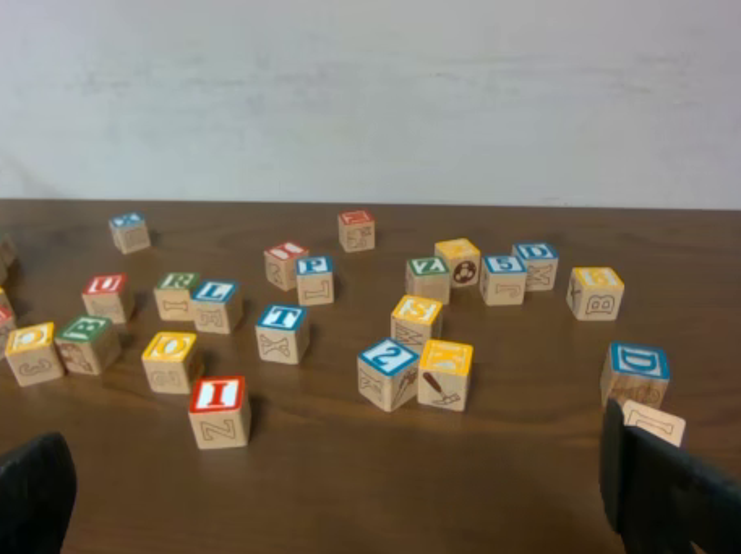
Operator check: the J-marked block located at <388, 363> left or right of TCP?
Right

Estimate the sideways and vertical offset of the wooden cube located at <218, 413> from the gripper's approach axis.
6.6 centimetres left, then 11.6 centimetres down

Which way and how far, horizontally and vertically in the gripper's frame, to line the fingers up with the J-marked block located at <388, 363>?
3.2 centimetres right, then 10.4 centimetres down

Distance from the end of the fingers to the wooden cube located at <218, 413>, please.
Roughly 21.5 centimetres

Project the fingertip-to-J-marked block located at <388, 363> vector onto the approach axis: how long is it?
Roughly 20.3 centimetres

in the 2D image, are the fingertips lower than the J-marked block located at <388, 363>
Yes

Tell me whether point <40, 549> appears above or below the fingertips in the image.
Below

